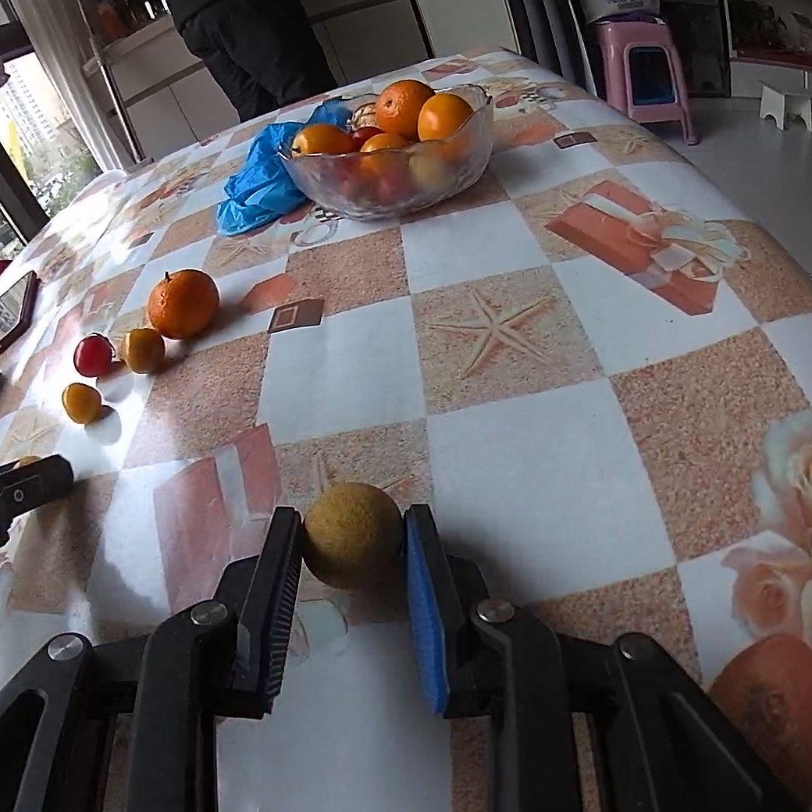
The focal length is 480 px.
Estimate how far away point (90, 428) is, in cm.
21.6
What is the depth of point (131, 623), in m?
0.136
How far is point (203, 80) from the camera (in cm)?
131.0
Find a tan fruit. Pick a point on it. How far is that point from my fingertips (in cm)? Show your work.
Where the fingertips would meet: pixel (353, 533), depth: about 12.9 cm
Tan fruit: pixel (352, 543), depth: about 10.5 cm
Forward = object depth - fingertip depth = 10.5 - 12.9 = -2.4 cm
Right of the fingertips: about 0.0 cm
Down from the fingertips: about -0.5 cm
Straight-line distance = sqrt(forward^2 + right^2 + down^2) = sqrt((-2.4)^2 + 0.0^2 + (-0.5)^2) = 2.5 cm
